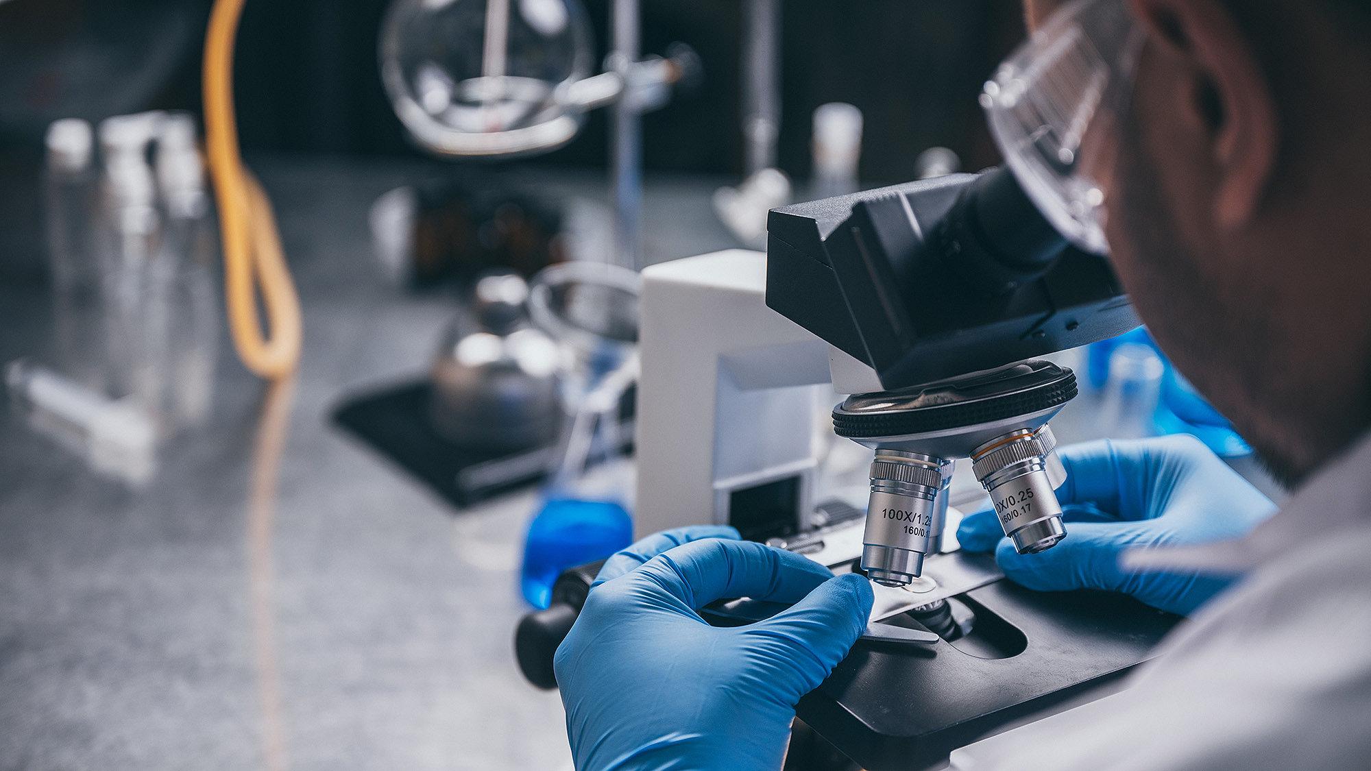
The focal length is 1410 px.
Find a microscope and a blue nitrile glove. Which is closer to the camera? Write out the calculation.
Microscope: at (917, 410), depth ~ 49.5 cm
Blue nitrile glove: at (1132, 520), depth ~ 64.0 cm
Depths: 49.5 < 64.0
Closer to the camera: microscope
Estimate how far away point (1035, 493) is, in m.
0.503
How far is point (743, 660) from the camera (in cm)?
52.2
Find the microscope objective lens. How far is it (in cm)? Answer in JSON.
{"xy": [903, 515], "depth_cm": 51.4}
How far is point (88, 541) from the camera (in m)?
0.865
